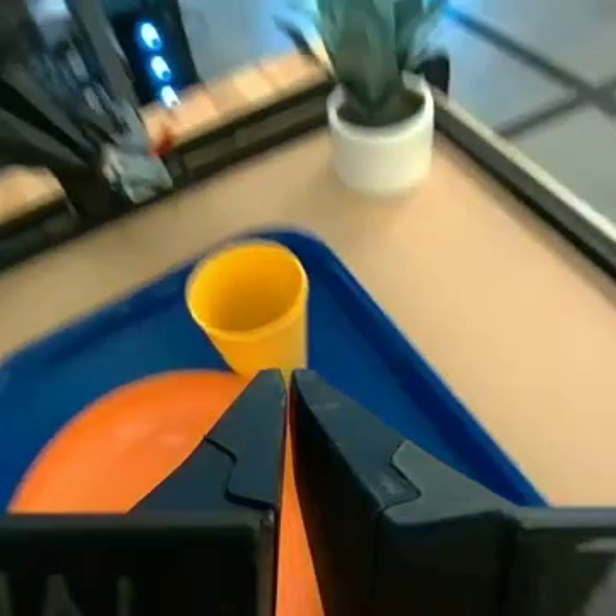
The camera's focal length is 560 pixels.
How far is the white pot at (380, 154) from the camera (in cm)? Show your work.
Real size ≈ 9.3 cm
Edges: (333, 142), (431, 130)
Apparent size = √((431 − 333)² + (142 − 130)²) = 99 px
Distance from the camera = focal length × real size / apparent size = 560 × 9.3 / 99 = 52.6 cm
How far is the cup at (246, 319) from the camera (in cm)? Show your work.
Real size ≈ 9.9 cm
Edges: (245, 377), (248, 242)
Apparent size = √((248 − 245)² + (377 − 242)²) = 135 px
Distance from the camera = focal length × real size / apparent size = 560 × 9.9 / 135 = 41.1 cm
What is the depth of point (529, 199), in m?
0.529
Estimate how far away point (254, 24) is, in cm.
265.2
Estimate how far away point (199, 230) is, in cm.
60.2
